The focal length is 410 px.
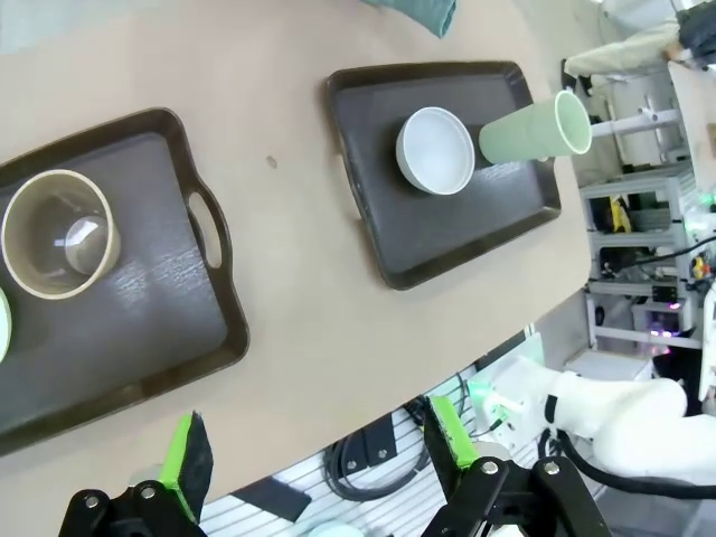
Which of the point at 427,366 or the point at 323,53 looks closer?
the point at 323,53

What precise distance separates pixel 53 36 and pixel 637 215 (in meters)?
2.692

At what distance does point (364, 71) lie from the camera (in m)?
0.470

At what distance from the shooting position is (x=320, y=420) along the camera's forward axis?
491 mm

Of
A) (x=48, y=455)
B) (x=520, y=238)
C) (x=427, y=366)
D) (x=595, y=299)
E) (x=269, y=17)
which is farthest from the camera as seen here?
(x=595, y=299)

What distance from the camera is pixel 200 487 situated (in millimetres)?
109

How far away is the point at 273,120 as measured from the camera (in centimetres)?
45.1

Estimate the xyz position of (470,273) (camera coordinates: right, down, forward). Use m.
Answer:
(0.181, -0.005, 0.589)

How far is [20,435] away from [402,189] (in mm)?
562

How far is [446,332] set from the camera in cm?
57.4

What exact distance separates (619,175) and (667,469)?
100.80 inches

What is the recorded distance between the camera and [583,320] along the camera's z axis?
7.161ft

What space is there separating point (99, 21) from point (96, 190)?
295 millimetres

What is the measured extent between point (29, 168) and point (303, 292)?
348 millimetres

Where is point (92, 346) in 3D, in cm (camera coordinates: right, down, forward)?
(-27.3, 7.3, 36.8)

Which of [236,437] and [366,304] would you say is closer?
[236,437]

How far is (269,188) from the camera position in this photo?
17.84 inches

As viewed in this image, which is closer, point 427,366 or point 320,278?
point 320,278

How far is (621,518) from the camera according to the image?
227.0 cm

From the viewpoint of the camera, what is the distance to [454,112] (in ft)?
1.844

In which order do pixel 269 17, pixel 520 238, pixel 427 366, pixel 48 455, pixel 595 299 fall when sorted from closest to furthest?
pixel 48 455, pixel 269 17, pixel 427 366, pixel 520 238, pixel 595 299

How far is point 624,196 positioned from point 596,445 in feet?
6.411

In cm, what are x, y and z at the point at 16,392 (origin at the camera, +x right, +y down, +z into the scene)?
(-36.6, 12.7, 32.6)
